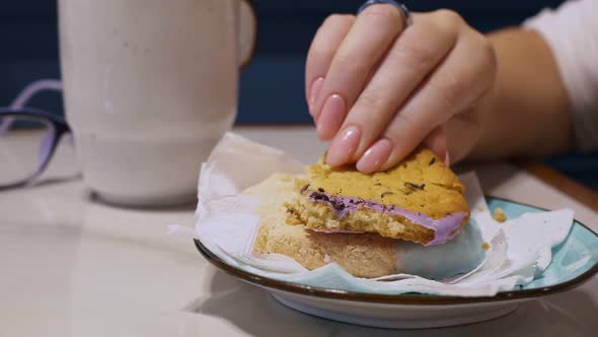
longest extent of the purple cream filling ... 0.058 metres
the top cookie half tip-to-tip length ... 0.066 metres
the top cookie half camera range ... 0.359 metres
